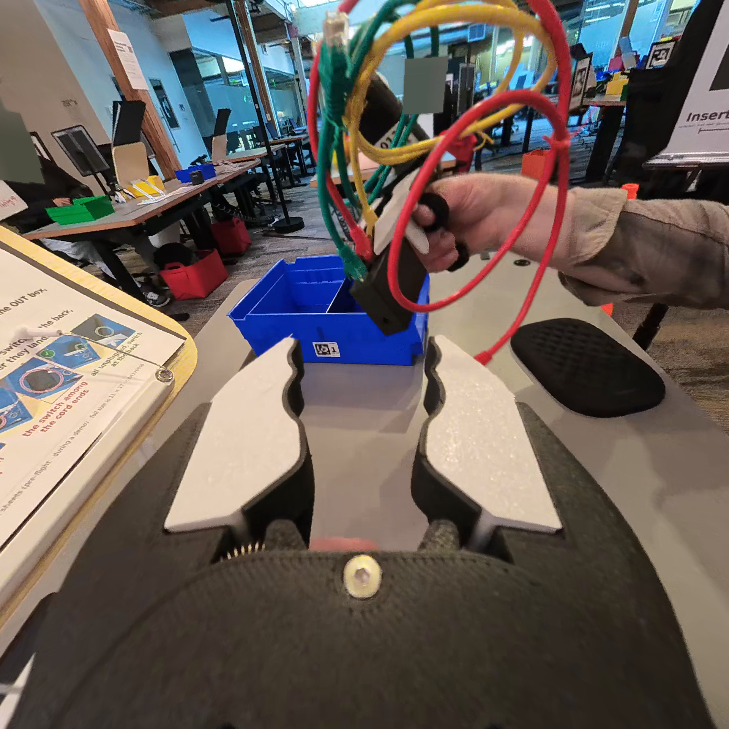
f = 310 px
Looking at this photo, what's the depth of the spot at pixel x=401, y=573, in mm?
Roughly 49 millimeters from the viewpoint.
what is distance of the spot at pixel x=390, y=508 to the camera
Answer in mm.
314 millimeters or so.
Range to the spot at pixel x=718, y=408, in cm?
It's about 117.6 centimeters away.
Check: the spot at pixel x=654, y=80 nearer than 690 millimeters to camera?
nope
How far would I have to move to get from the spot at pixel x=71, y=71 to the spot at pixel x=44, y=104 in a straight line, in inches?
About 27.8 inches.
